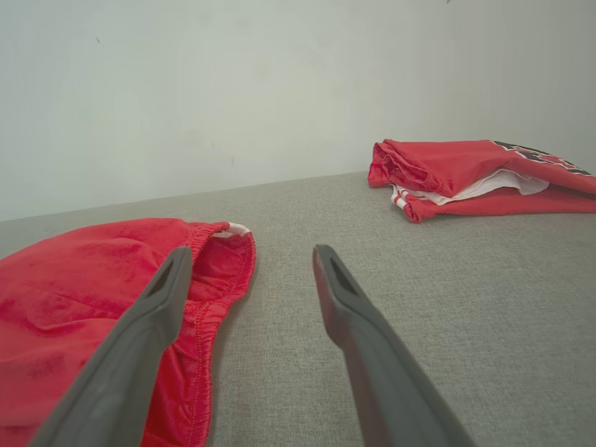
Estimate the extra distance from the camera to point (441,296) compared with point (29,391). ~3 in
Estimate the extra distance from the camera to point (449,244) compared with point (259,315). ~2 in
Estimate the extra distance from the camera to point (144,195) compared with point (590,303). ~16 in
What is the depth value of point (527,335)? ~7 in
